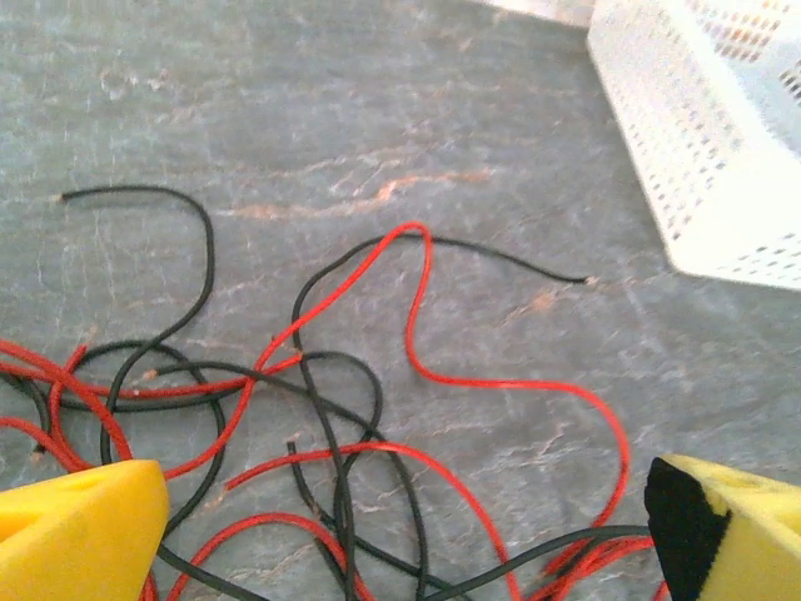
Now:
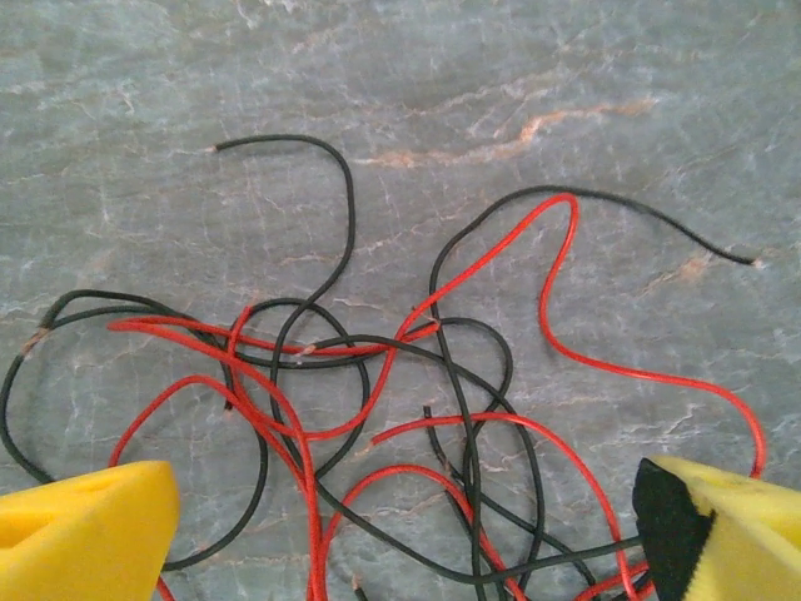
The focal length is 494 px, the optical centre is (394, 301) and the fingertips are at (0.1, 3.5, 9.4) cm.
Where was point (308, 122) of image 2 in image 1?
[168, 178]
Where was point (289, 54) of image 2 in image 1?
[152, 122]
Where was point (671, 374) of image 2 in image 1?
[538, 397]
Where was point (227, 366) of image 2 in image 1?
[46, 412]
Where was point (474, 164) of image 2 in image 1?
[336, 217]
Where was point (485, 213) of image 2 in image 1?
[346, 255]
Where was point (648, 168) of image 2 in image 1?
[493, 222]
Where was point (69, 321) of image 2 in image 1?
out of view
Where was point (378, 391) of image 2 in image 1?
[233, 426]
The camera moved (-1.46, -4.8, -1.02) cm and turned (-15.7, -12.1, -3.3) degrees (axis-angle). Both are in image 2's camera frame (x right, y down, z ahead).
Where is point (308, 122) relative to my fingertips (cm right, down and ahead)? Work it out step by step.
In image 1: (168, 178)
Lens distortion: small
Without the rotation = (168, 178) rotated by (15.7, 12.1, 3.3) degrees = (279, 24)
Disparity in y = 24 - 122 = -98 px
Pixels from centre = 24 - 301 = -277 px
Depth = (focal length * move down - pixels from centre * move ahead) / disparity = (494 * (-4.8) - (-277) * (-1.02)) / (-98) = (-2371.2 - 282.54) / (-98) = -2653.74 / (-98) = 27.1 cm
Right of the camera = (x - centre x) * depth / focal length = (308 - 394) * 27.1 / 494 = -4.7 cm
Down from the camera = (y - centre y) * depth / focal length = (122 - 301) * 27.1 / 494 = -9.8 cm
Offset = (right, down, depth) - fingertips = (-4.7, -9.8, 27.1) - (0.1, 3.5, 9.4) = (-4.8, -13.3, 17.7) cm
Between the fingers? no
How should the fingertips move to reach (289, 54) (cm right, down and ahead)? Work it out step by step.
In image 1: (152, 122)
Lens distortion: small
Without the rotation = (152, 122) rotated by (15.7, 12.1, 3.3) degrees = (261, -42)
Disparity in y = -42 - 54 = -96 px
Pixels from centre = -42 - 301 = -343 px
Depth = (focal length * move down - pixels from centre * move ahead) / disparity = (494 * (-4.8) - (-343) * (-1.02)) / (-96) = (-2371.2 - 349.86) / (-96) = -2721.06 / (-96) = 28.3 cm
Right of the camera: about -6.1 cm
Down from the camera: about -14.3 cm
Offset = (right, down, depth) - fingertips = (-6.1, -14.3, 28.3) - (0.1, 3.5, 9.4) = (-6.2, -17.8, 18.9) cm
Between the fingers? no
